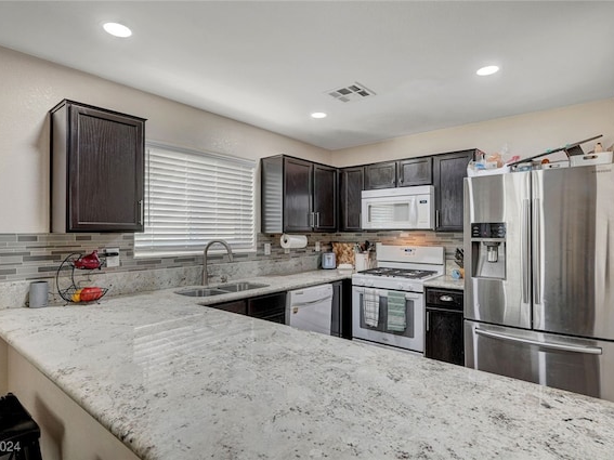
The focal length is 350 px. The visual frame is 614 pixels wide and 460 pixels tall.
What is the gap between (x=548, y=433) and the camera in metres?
0.78

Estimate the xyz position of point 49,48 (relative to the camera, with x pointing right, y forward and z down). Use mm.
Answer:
(-1572, 2111, -1110)

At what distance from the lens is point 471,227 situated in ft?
9.19

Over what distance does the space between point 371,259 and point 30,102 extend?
140 inches

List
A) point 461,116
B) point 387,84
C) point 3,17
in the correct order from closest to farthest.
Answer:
point 3,17
point 387,84
point 461,116

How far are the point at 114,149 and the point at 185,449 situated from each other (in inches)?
84.3

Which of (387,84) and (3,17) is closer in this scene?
(3,17)

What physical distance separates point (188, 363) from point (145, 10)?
1725mm

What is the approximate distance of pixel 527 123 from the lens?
10.8 feet

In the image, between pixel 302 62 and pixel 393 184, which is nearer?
pixel 302 62

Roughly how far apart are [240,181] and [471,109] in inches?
90.9

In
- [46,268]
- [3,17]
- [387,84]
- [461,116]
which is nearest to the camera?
[3,17]

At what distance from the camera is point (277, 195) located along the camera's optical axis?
365cm

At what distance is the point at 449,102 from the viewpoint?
9.87 feet

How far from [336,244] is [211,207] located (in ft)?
6.53

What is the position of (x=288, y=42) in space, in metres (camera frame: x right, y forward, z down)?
(-0.11, 2.07, -1.12)

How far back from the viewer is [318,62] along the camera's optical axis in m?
2.30

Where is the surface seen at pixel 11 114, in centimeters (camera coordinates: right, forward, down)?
(-181, 212, -71)

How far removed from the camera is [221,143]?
336cm

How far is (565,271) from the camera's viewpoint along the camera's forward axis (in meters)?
2.34

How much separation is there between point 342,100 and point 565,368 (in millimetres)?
2586

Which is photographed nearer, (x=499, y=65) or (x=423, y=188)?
(x=499, y=65)

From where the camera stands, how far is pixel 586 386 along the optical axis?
229cm
